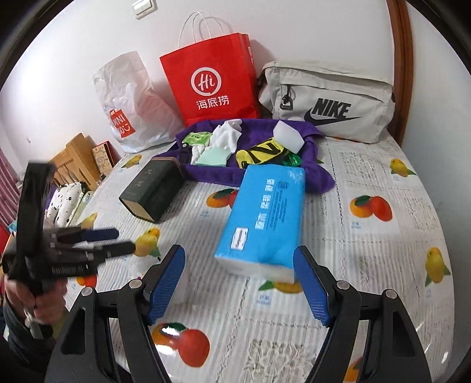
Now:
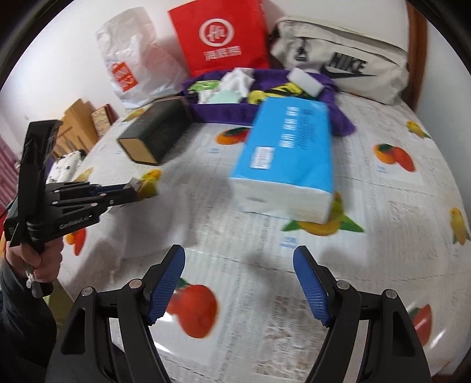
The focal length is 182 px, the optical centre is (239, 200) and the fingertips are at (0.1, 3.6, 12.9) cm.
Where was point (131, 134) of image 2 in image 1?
[131, 196]
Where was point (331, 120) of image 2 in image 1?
[306, 187]
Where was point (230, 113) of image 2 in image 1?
[218, 176]
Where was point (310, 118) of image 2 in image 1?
[284, 192]
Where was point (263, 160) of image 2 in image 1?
[241, 241]
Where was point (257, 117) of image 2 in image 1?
[241, 189]
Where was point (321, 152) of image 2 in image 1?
[289, 231]
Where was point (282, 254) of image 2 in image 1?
[257, 309]
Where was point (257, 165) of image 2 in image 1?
[236, 246]
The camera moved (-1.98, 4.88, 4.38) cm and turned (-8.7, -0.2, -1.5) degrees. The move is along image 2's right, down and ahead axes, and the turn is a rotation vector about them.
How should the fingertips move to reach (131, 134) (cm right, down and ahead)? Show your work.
Same point in image 1: (131, 196)
Lens distortion: too large to triangulate
Estimated depth: about 23.3 cm
Right of the camera: about -16.8 cm
Down from the camera: about -10.3 cm
From the fingertips = (right, down, depth) - fingertips = (-16.8, -10.3, 23.3) - (0.1, 3.6, 12.9) = (-16.9, -13.9, 10.4) cm
Is that point where the fingertips would close? no
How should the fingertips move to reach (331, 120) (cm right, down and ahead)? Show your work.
Same point in image 1: (306, 187)
Lens distortion: too large to triangulate
Estimated depth: about 22.2 cm
Right of the camera: about 13.4 cm
Down from the camera: about -11.6 cm
From the fingertips = (right, down, depth) - fingertips = (13.4, -11.6, 22.2) - (0.1, 3.6, 12.9) = (13.3, -15.2, 9.3) cm
Is that point where the fingertips would close? no
